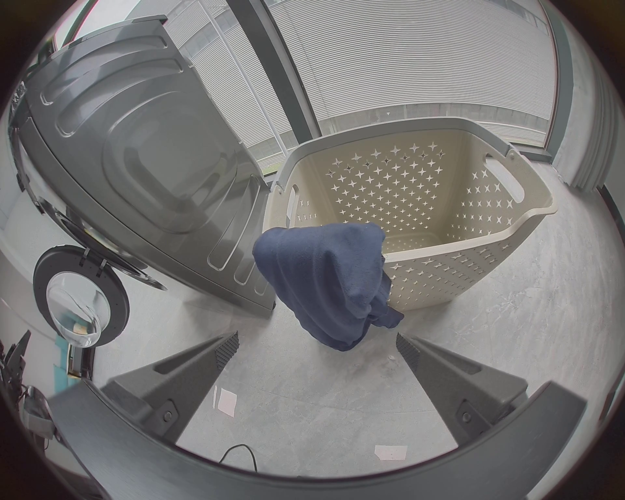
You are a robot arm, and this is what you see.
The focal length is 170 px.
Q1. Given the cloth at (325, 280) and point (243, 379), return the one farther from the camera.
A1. Point (243, 379).

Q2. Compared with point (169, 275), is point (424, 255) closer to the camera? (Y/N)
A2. Y.

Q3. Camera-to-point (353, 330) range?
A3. 23.7 centimetres.

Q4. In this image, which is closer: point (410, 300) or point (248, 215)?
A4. Point (410, 300).

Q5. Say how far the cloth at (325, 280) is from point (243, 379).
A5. 51.9 centimetres.

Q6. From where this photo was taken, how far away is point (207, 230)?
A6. 30.5 centimetres.

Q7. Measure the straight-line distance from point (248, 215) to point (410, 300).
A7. 43.3 centimetres.

